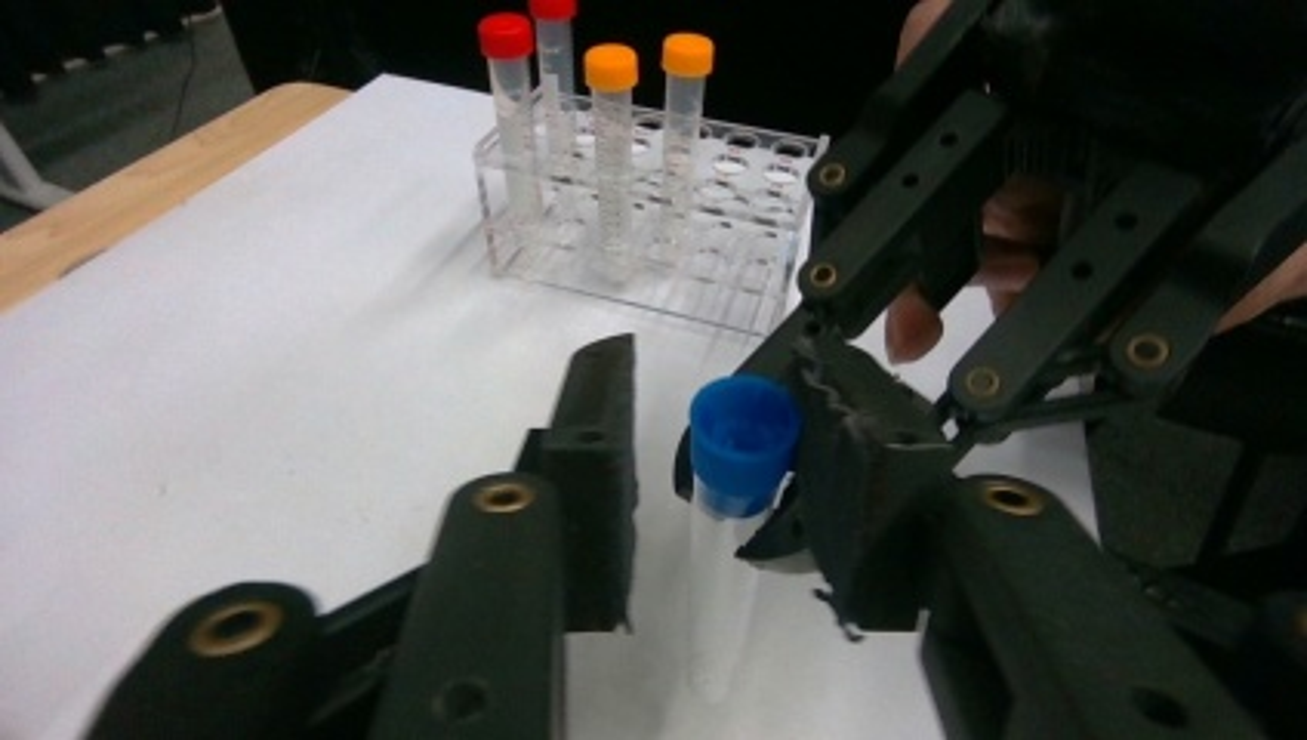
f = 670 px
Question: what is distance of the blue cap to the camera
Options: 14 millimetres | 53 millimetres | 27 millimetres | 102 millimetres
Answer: 102 millimetres

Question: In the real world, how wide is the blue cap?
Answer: 15 millimetres

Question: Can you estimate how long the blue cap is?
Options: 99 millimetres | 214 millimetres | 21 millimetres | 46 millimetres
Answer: 21 millimetres

